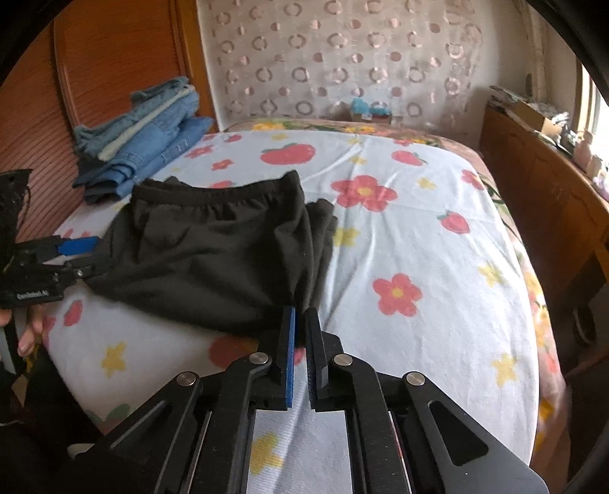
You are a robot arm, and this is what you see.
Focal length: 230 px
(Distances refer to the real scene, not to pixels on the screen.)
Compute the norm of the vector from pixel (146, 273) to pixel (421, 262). 21.1 cm
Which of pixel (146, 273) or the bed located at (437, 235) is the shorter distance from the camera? pixel (146, 273)
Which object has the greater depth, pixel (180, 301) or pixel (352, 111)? pixel (352, 111)
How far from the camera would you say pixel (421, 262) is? 16.1 cm
